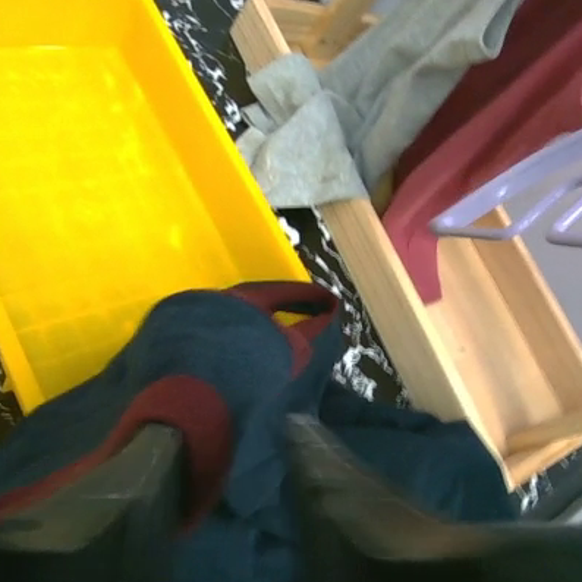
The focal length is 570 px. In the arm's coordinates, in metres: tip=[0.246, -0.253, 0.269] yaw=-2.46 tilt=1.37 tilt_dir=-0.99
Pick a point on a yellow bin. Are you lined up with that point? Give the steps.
Yellow bin: pixel (94, 191)
Spot straight below the gripper: (47, 552)
Gap right in the picture: about -0.010 m (measured in the arm's xy plane; from this camera angle, the point appears right of the landing spot)
Gap up in the picture: about 0.283 m
Picture right, in the arm's axes = (cos(yaw), sin(yaw)) = (cos(-2.46), sin(-2.46)) = (-0.777, -0.630)
Picture up, in the arm's axes = (-sin(yaw), cos(yaw)) = (0.630, -0.777)
Move = gap right * picture right + gap up * picture up = -0.010 * (-0.777, -0.630) + 0.283 * (0.630, -0.777) = (0.186, -0.214) m
Target = tip + move = (0.246, -0.253) + (0.186, -0.214) = (0.432, -0.467) m
Length of the move = sqrt(0.186^2 + (-0.214)^2) = 0.284 m
Lined up (within 0.02 m)? 0.284 >= 0.02, so no
